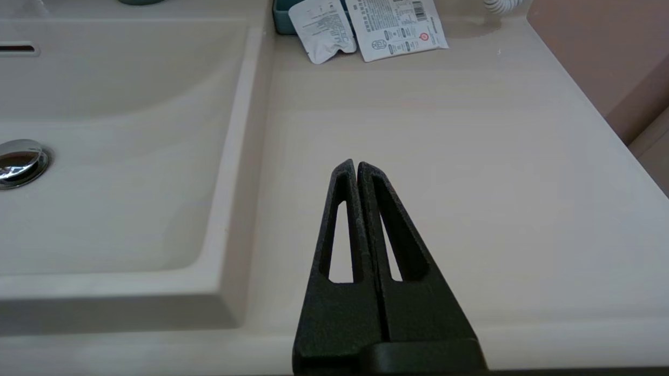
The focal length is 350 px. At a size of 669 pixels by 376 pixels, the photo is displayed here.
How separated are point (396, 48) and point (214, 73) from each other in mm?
232

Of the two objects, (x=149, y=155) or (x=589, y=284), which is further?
(x=149, y=155)

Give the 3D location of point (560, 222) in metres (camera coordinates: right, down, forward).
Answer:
(0.197, 0.030, 0.298)

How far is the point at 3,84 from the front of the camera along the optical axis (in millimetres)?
423

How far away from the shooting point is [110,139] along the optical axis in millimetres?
427

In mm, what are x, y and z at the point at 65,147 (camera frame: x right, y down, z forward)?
(-336, -51, 424)

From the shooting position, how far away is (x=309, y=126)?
369mm

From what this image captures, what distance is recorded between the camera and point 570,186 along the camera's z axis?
1.053 feet

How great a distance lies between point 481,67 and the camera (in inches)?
17.13

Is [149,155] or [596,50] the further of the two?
[596,50]

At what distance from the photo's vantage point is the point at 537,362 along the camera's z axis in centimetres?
22.9

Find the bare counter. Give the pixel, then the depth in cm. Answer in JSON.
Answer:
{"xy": [446, 153], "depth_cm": 34.6}

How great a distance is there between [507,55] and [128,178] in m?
0.493

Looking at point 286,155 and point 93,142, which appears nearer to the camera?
point 286,155

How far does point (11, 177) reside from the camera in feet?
1.253

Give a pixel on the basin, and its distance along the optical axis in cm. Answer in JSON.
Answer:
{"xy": [105, 169], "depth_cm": 39.8}

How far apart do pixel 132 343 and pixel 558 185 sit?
1.246 ft

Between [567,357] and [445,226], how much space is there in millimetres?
122

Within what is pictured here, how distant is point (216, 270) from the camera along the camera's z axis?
0.215 m
